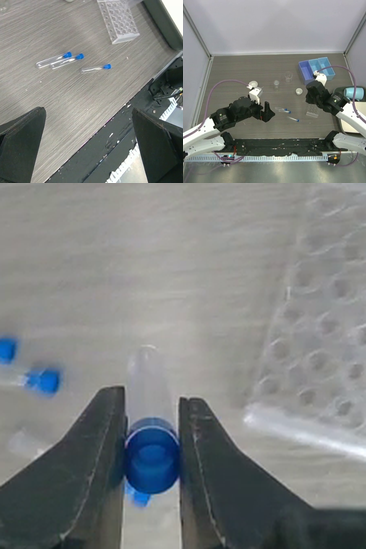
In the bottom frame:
Range to the point at [334, 434]? Reply in plain English.
=> I'd say 333 millimetres.
Range to the point at [232, 323]? Reply in plain English.
=> I'd say 335 millimetres.
Range to the point at [319, 368]? Reply in plain English.
=> I'd say 331 millimetres.
Range to the point at [0, 268]? Reply in plain English.
=> I'd say 347 millimetres.
Range to the point at [341, 348]? Reply in plain English.
=> I'd say 329 millimetres.
Range to the point at [86, 517]? Reply in plain English.
=> I'd say 80 millimetres.
What is the distance between the camera and the point at [157, 253]? Reply in plain English.
=> Close to 336 millimetres.
